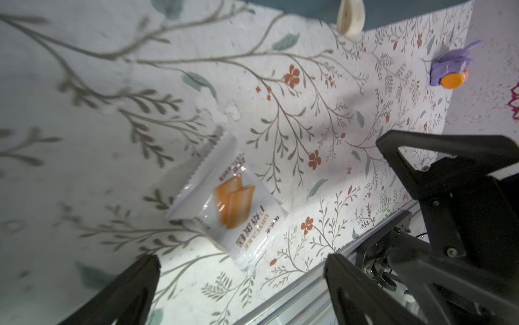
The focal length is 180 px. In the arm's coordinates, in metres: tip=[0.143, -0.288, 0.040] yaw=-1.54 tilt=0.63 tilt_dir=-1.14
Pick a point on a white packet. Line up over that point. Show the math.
White packet: at (224, 199)
Going straight down, the gripper lands at: (220, 232)
Offset right in the picture: about 0.005 m
Offset up in the picture: about 0.022 m
Picture right, in the arm's axes = (cos(yaw), sin(yaw)) = (cos(-1.54), sin(-1.54)) = (0.031, -1.000)
Picture up, in the arm's axes = (-sin(yaw), cos(yaw)) = (1.000, 0.031)
Move = offset right * picture right + offset up * picture up = 0.005 * (0.031, -1.000) + 0.022 * (1.000, 0.031) = (0.022, -0.004) m
Target = tip + move = (0.143, -0.288) + (0.022, -0.004) = (0.165, -0.292) m
Distance to move = sqrt(0.022^2 + (-0.004)^2) = 0.022 m
Lined up to begin with (within 0.02 m)? 0.022 >= 0.02, so no
